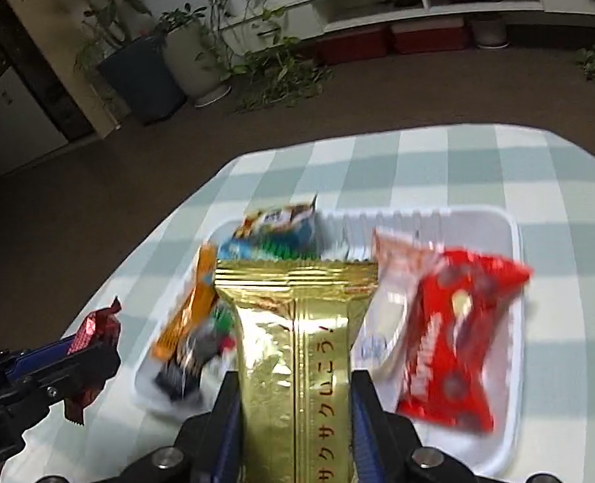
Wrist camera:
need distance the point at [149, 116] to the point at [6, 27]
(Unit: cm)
154 cm

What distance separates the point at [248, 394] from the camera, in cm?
Maybe 10 cm.

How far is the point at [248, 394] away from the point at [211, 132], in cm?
About 189 cm apart.

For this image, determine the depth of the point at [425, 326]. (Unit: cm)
Its depth is about 20 cm.

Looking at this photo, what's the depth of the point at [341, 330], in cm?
Close to 10 cm.

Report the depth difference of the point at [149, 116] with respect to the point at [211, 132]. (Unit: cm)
Something like 42 cm.

